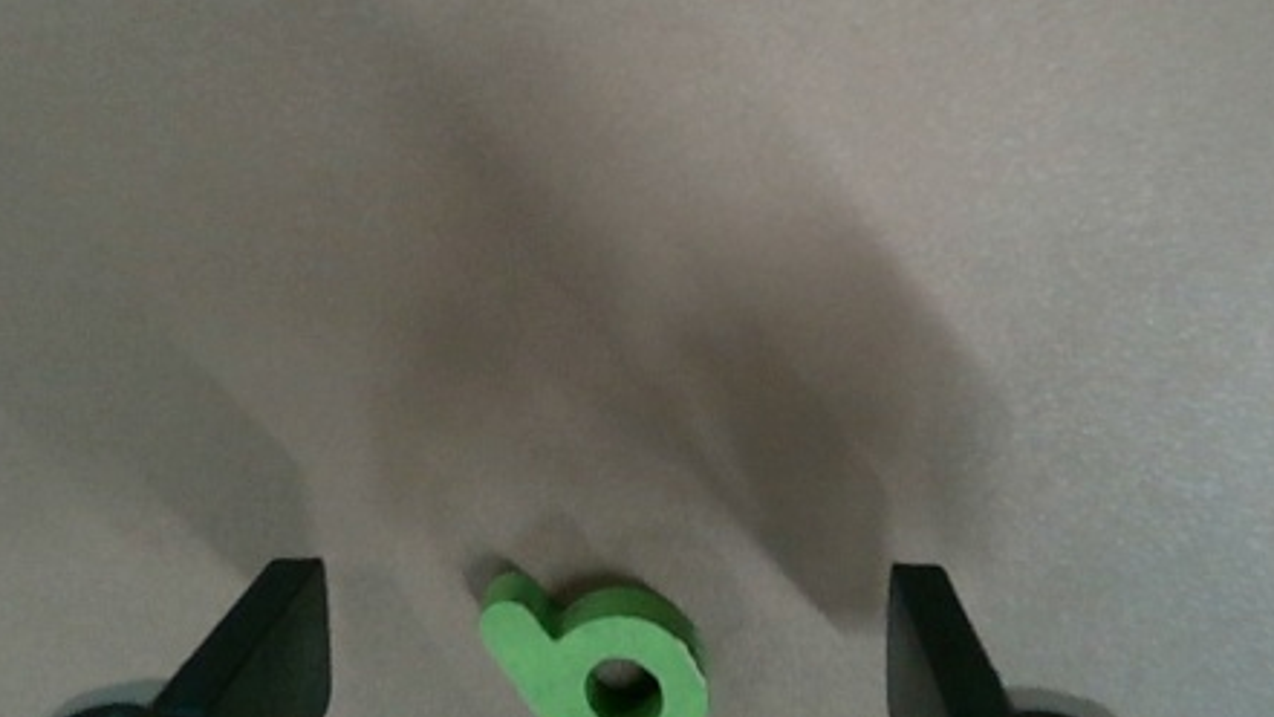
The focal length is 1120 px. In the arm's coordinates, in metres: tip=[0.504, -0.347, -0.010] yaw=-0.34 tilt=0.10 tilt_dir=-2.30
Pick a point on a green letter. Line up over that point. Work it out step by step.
Green letter: at (599, 675)
Spot straight below the gripper: (606, 641)
Error right in the picture ≈ -0.001 m
Error up in the picture ≈ -0.003 m
Picture right, in the arm's axes = (cos(yaw), sin(yaw)) = (cos(-0.34), sin(-0.34)) = (0.943, -0.333)
Picture up, in the arm's axes = (-sin(yaw), cos(yaw)) = (0.333, 0.943)
Move = error right * picture right + error up * picture up = -0.001 * (0.943, -0.333) + (-0.003) * (0.333, 0.943) = (-0.002, -0.002) m
Goal = tip + move = (0.504, -0.347) + (-0.002, -0.002) = (0.502, -0.349) m
Length of the move = sqrt((-0.002)^2 + (-0.002)^2) = 0.003 m
Lined up to begin with (within 0.02 m)? 0.003 < 0.02, so yes
